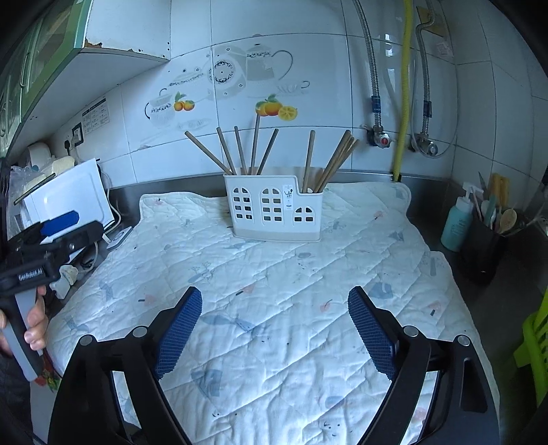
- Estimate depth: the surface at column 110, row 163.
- 22.1 inches
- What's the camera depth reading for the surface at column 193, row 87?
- 16.7 inches
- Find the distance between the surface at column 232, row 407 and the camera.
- 6.7 inches
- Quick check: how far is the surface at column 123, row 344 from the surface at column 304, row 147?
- 20.2 inches
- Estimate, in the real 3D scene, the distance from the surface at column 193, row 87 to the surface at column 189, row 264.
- 17.4 inches
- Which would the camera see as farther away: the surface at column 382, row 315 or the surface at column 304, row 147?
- the surface at column 304, row 147
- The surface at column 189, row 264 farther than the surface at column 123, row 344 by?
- 13.1 inches
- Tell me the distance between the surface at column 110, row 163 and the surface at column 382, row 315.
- 33.2 inches
